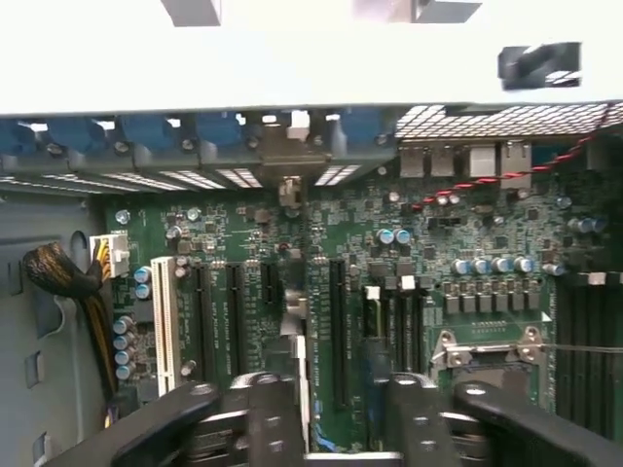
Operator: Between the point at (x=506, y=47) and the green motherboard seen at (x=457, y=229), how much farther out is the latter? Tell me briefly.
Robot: It's 15.5 cm farther away.
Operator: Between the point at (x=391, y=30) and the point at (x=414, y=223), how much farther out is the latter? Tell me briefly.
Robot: It's 15.5 cm farther away.
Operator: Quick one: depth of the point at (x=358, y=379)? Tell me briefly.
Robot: Estimated at 23.6 cm.
